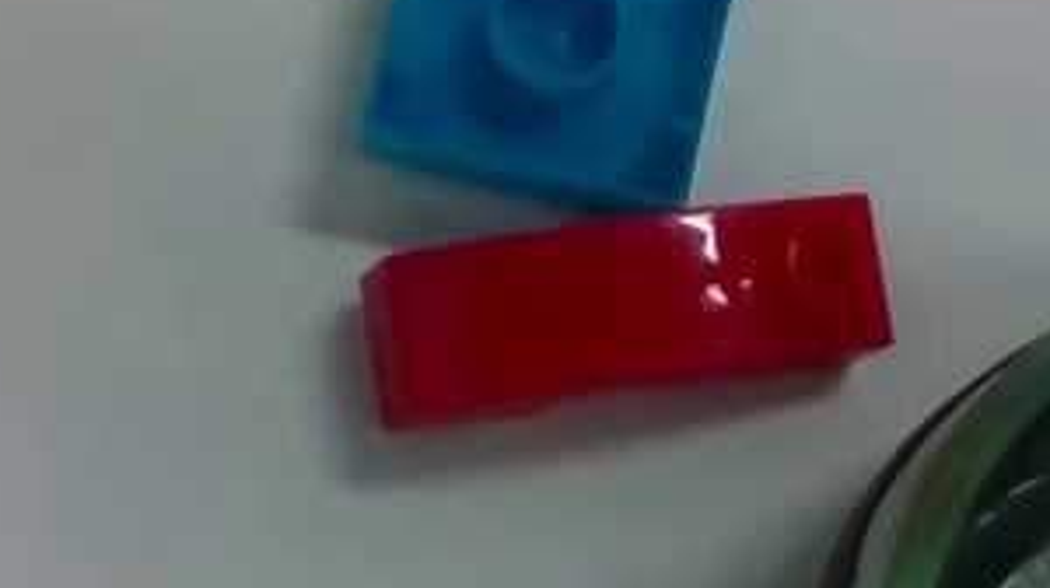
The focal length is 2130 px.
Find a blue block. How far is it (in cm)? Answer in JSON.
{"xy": [565, 12], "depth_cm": 20.6}
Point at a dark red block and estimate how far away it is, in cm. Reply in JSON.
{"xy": [621, 306], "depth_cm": 20.2}
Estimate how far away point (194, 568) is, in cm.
20.9
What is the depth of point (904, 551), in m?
0.166
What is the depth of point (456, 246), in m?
0.201
